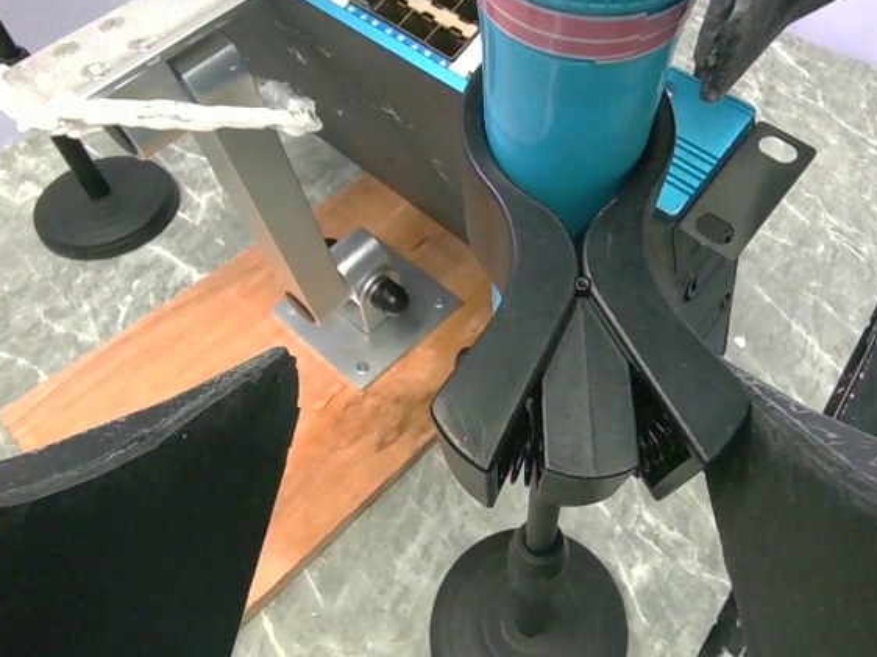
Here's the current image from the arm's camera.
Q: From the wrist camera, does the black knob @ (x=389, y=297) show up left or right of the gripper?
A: left
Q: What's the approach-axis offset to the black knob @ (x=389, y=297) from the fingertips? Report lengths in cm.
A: 19.5 centimetres
